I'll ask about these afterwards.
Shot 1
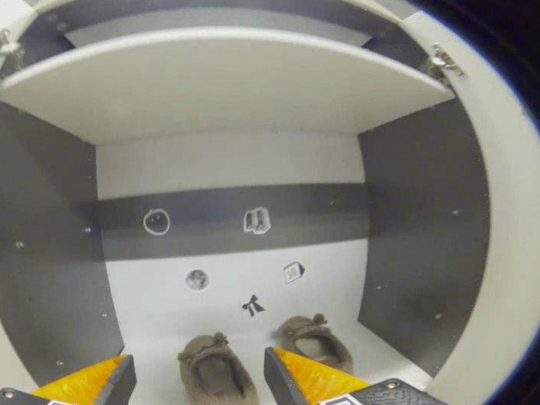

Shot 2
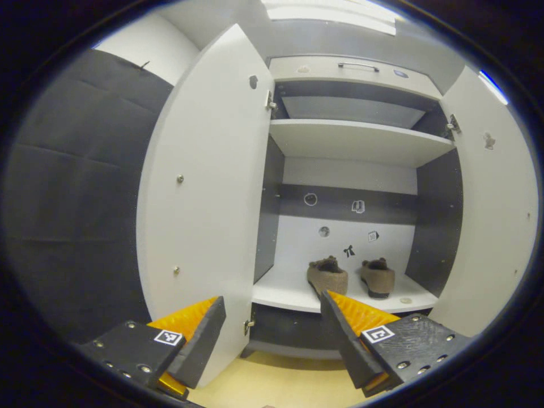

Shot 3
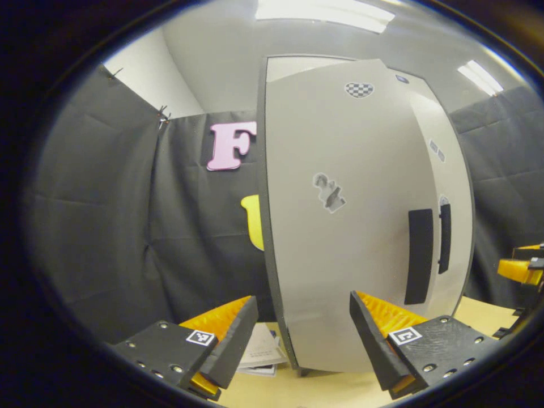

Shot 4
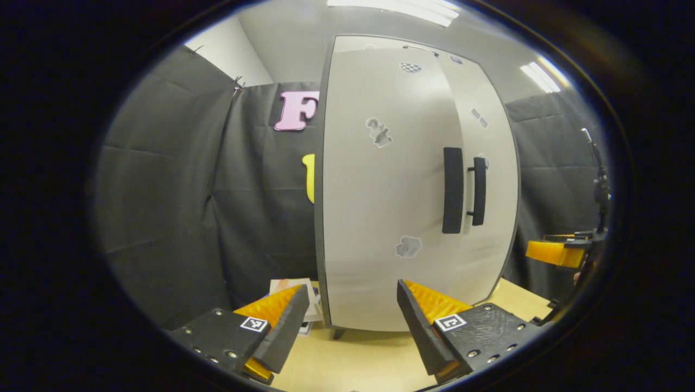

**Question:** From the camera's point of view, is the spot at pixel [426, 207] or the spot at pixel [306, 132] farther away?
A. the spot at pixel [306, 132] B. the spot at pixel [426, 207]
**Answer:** A. the spot at pixel [306, 132]

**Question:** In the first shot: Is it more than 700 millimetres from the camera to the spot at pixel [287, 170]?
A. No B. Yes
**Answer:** A. No

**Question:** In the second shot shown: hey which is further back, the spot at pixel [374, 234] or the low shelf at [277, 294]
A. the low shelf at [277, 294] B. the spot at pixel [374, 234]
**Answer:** B. the spot at pixel [374, 234]

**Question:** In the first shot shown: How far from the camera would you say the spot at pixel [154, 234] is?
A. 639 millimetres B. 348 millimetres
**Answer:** B. 348 millimetres

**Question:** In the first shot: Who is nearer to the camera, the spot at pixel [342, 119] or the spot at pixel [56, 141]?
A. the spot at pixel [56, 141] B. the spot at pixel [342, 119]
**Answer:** A. the spot at pixel [56, 141]

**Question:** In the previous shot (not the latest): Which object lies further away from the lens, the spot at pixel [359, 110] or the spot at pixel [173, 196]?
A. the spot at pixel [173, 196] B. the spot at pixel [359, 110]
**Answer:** A. the spot at pixel [173, 196]

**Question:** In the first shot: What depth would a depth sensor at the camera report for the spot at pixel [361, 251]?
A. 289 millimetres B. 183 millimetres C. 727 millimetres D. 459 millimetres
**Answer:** D. 459 millimetres

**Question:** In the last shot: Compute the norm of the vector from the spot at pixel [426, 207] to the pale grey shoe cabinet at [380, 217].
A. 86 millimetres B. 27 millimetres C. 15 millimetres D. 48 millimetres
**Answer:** A. 86 millimetres

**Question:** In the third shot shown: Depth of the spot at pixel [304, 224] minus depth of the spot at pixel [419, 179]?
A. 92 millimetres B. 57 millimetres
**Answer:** A. 92 millimetres

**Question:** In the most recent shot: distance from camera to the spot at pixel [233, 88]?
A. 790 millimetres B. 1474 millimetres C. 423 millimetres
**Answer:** A. 790 millimetres

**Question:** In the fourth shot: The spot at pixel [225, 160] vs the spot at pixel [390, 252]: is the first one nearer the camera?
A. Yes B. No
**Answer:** B. No

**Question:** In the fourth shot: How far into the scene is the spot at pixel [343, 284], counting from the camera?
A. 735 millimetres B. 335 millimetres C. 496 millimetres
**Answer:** B. 335 millimetres

